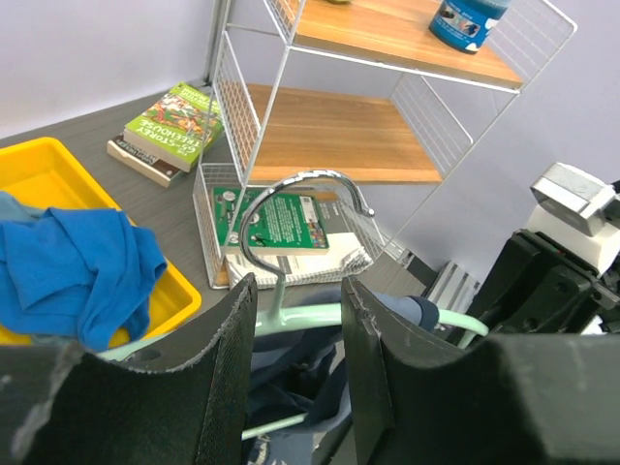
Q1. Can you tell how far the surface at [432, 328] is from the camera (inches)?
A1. 8.5

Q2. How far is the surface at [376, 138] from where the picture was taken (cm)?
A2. 55.9

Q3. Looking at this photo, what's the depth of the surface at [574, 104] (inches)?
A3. 22.4

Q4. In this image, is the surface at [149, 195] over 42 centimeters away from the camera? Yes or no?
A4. Yes

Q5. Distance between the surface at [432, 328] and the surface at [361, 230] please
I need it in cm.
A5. 55.3

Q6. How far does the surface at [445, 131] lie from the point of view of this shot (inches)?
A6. 21.7

